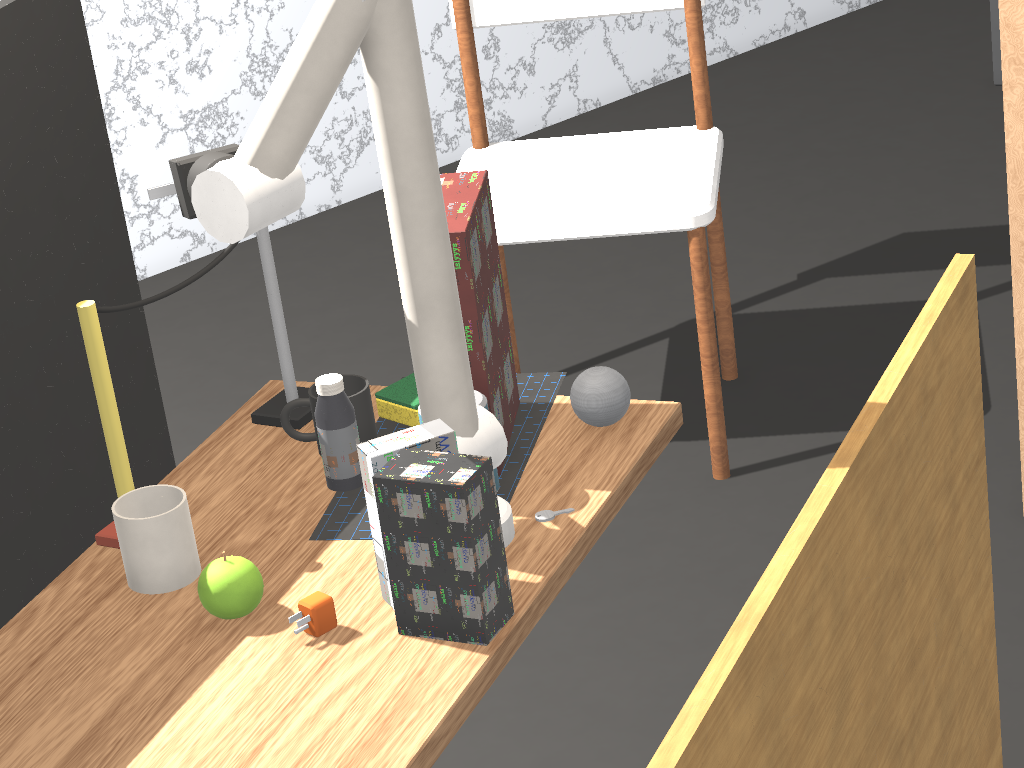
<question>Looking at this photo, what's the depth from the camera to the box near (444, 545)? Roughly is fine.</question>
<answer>8 feet.</answer>
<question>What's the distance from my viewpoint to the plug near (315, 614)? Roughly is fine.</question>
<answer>8 feet.</answer>
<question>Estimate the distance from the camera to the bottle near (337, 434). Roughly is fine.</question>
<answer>9 feet.</answer>
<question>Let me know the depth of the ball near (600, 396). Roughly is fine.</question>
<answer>9 feet.</answer>
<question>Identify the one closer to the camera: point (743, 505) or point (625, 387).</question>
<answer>Point (625, 387).</answer>
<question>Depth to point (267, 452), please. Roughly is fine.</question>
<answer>9 feet.</answer>
